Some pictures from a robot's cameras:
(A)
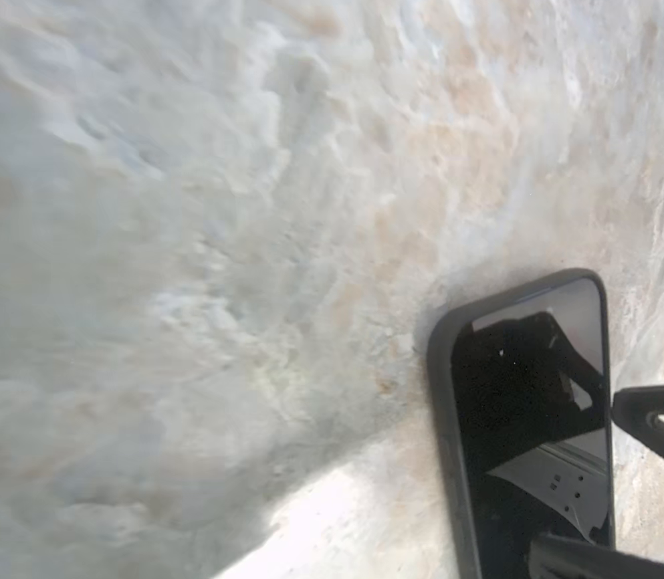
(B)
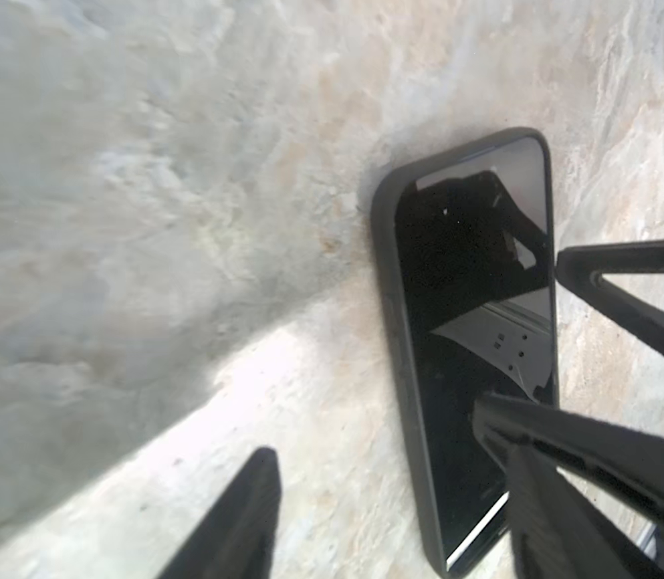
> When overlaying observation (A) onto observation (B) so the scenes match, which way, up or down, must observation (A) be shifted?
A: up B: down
A
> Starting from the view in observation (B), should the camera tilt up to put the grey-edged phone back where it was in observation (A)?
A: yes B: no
A
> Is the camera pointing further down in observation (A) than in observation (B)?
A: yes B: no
B
